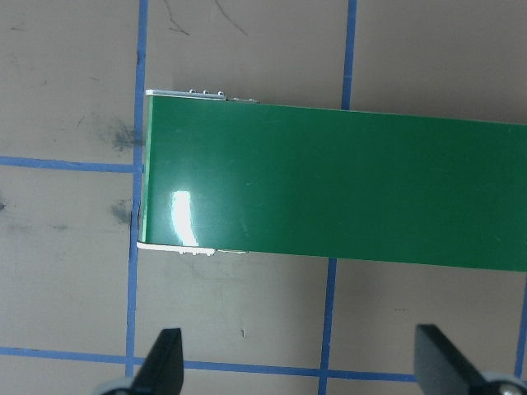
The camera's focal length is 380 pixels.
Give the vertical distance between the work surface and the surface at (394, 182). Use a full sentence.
Relative to the work surface, the height of the surface at (394, 182) is 67 mm.
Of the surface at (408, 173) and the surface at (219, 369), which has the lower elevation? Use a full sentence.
The one that's lower is the surface at (219, 369).
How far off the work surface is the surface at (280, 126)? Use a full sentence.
Relative to the work surface, the height of the surface at (280, 126) is 68 mm.
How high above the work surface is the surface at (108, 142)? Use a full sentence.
The surface at (108, 142) is 0 mm above the work surface.
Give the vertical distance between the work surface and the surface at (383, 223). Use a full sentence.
The surface at (383, 223) is 69 mm above the work surface.
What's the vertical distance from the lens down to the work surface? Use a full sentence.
The lens's height over the work surface is 454 mm.
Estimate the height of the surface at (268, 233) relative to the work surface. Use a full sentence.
Measured up from the work surface, the surface at (268, 233) is at 70 mm.
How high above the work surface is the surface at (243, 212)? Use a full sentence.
The surface at (243, 212) is 69 mm above the work surface.
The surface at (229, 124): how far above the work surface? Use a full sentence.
The surface at (229, 124) is 68 mm above the work surface.
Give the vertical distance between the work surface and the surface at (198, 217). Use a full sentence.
Measured up from the work surface, the surface at (198, 217) is at 70 mm.
